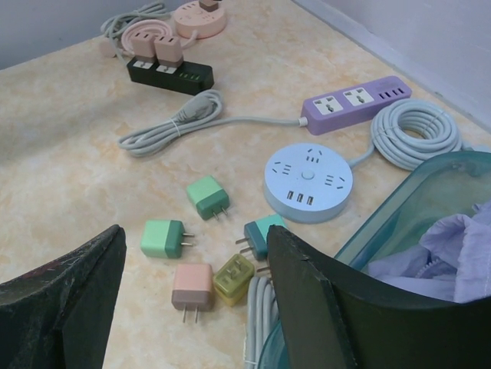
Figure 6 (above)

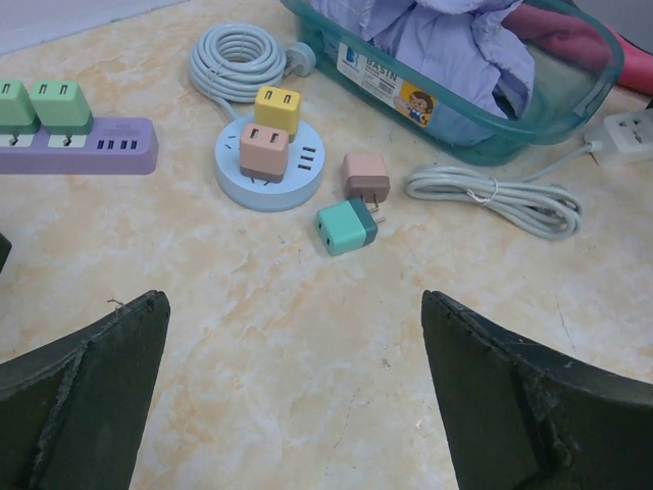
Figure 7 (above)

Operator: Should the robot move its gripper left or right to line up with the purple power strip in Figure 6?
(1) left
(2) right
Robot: 2
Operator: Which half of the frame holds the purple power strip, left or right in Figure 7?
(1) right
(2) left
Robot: 2
